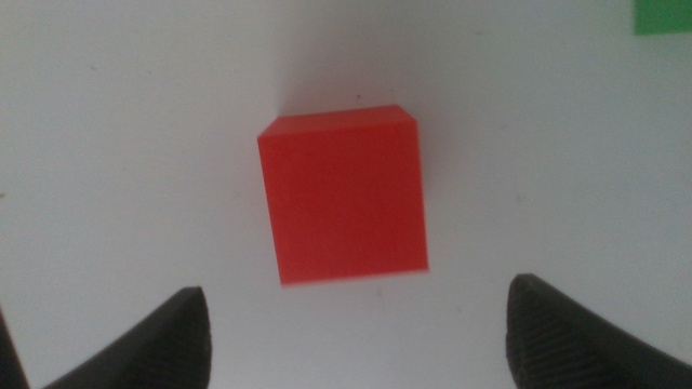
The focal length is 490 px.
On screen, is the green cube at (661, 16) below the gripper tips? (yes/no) no
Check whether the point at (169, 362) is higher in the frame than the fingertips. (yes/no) no
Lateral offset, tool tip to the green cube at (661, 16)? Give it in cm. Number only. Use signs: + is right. 11.1
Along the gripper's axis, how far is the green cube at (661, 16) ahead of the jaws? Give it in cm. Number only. 9.0
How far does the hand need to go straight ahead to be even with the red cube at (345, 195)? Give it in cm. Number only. 3.4
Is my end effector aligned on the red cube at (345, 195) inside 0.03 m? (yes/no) yes
